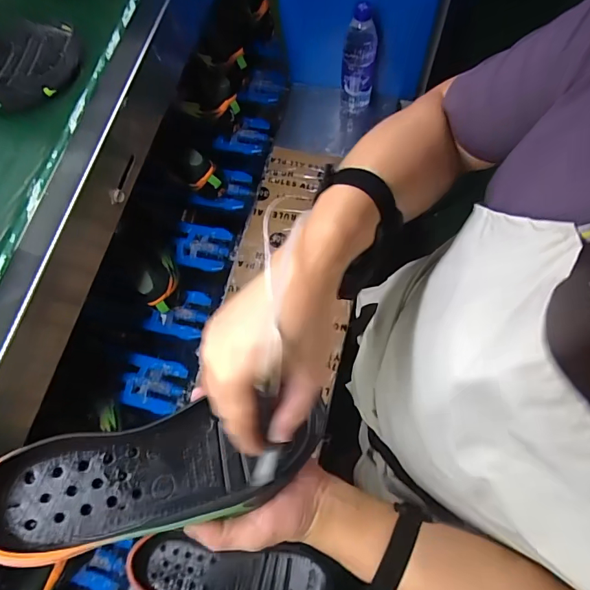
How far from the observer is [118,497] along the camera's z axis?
1.143 feet

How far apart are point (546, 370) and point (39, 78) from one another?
555 mm

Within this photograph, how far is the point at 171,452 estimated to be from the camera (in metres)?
0.373

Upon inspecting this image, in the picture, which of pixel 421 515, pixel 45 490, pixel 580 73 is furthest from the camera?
pixel 421 515

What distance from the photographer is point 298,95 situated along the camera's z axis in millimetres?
1043

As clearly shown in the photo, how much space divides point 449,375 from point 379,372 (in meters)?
0.154

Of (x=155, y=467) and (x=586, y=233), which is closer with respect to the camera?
(x=586, y=233)

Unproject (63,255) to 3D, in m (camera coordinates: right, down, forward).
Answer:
(-0.449, -0.078, 0.824)

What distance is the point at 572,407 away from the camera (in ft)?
0.626

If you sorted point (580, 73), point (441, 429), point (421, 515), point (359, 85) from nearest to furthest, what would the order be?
point (580, 73) < point (441, 429) < point (421, 515) < point (359, 85)

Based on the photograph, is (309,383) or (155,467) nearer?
(309,383)

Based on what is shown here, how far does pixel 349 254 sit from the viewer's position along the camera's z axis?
0.298 metres

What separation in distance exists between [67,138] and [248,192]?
19.24 inches

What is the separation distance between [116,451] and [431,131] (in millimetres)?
375

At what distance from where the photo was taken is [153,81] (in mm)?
830

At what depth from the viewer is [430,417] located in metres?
0.303

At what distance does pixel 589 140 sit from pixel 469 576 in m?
0.348

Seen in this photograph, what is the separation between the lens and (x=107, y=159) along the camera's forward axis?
886 millimetres

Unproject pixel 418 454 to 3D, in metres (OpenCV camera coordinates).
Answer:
(0.107, 0.137, 0.366)

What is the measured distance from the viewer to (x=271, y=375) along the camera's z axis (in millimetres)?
264

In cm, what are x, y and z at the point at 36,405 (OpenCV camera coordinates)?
(-47.2, 20.2, 79.0)

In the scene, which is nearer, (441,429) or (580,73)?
(580,73)

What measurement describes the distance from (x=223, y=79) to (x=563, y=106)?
78.8 centimetres
